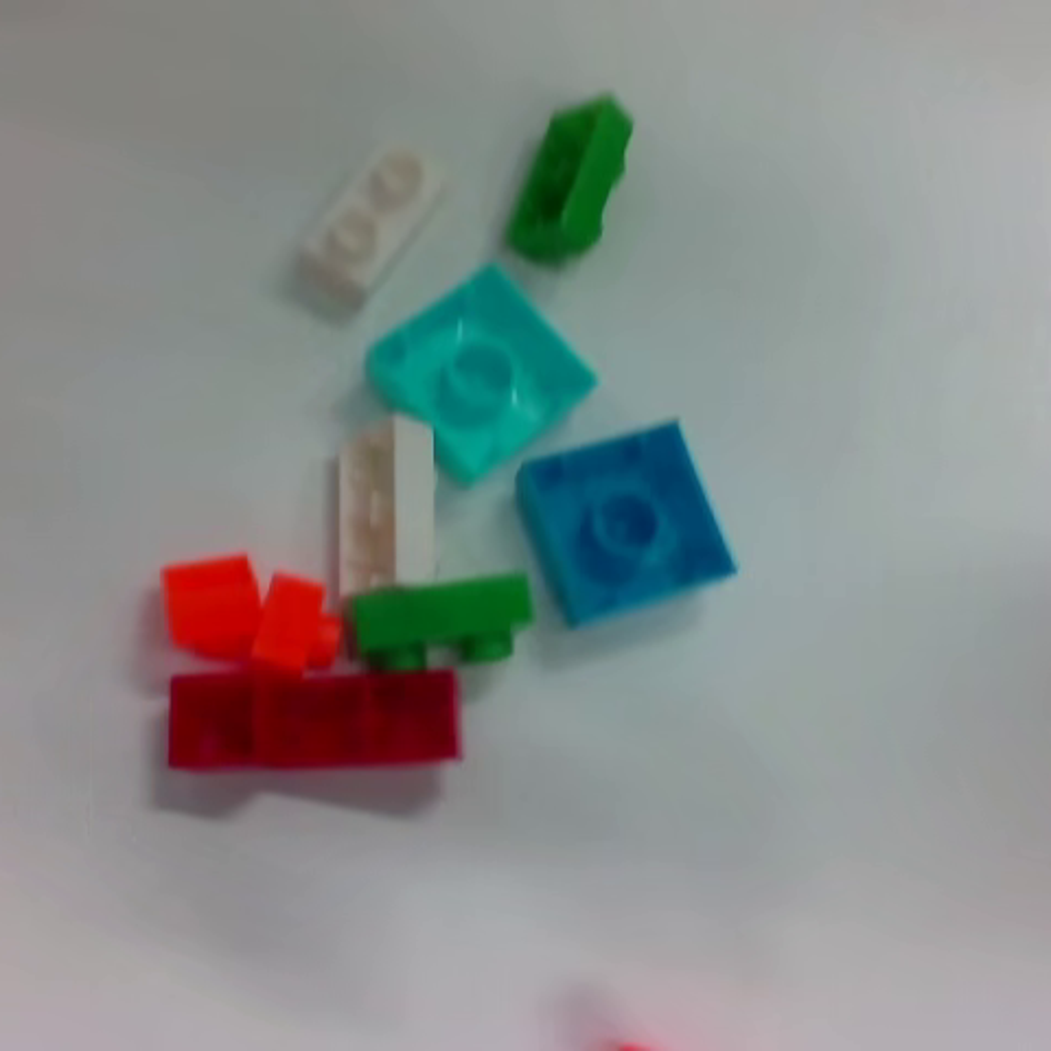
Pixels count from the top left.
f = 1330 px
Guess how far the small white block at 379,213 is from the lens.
253 mm
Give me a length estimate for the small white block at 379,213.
32 mm
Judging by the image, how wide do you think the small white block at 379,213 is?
16 mm
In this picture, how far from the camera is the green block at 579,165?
261 mm
